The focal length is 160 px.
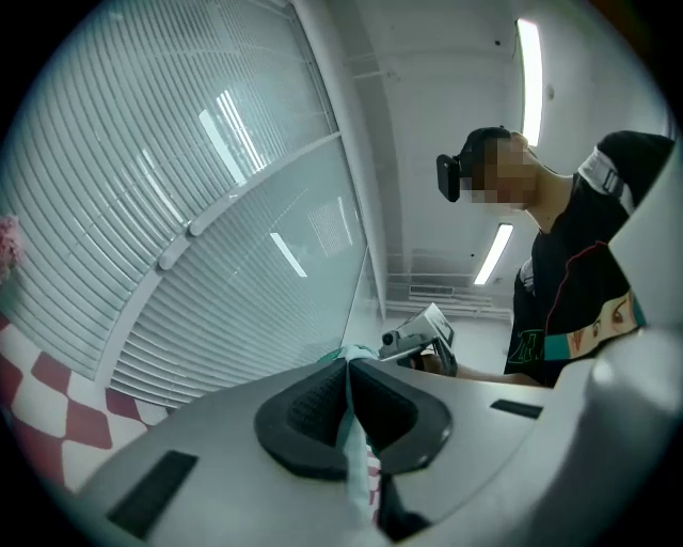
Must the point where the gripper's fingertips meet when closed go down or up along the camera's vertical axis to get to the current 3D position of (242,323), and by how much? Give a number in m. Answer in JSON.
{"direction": "down", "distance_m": 0.090}

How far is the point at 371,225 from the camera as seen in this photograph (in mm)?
1726

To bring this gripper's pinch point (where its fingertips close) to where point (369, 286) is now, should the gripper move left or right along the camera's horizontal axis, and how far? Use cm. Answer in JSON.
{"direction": "right", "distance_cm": 31.3}

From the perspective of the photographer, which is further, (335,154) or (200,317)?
(335,154)

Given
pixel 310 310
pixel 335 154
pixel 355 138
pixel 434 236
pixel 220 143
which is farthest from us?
pixel 434 236

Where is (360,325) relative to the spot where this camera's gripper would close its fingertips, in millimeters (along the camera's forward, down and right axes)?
(1426, 434, 166)

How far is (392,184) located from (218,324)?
94.05 inches

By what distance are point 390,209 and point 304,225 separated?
1985 mm

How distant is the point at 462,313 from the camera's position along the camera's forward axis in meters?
2.708

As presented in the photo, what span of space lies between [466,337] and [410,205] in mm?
2712

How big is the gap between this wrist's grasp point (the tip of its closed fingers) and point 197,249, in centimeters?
41.5

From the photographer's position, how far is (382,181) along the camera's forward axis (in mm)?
2017

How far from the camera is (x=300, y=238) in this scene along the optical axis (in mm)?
684

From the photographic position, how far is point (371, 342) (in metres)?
2.132

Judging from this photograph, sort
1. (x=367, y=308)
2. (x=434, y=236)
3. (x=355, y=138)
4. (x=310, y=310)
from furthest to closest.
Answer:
(x=434, y=236) > (x=367, y=308) > (x=355, y=138) > (x=310, y=310)

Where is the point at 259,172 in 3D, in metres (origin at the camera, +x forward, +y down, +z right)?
(0.426, -0.325, -0.260)

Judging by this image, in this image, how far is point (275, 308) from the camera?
56.5 cm

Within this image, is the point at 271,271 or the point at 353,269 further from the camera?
the point at 353,269

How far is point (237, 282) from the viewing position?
416mm

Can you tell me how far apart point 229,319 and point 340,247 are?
81.8cm

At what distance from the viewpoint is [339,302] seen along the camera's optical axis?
1094 mm

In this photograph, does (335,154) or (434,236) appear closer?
(335,154)

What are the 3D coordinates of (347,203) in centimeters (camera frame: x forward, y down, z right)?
(116.7, -54.8, 3.8)

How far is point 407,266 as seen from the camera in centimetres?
299.1

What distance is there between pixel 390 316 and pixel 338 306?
2586mm

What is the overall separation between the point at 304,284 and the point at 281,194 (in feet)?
1.289

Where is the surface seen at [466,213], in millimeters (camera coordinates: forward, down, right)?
(1935, -914, 1820)
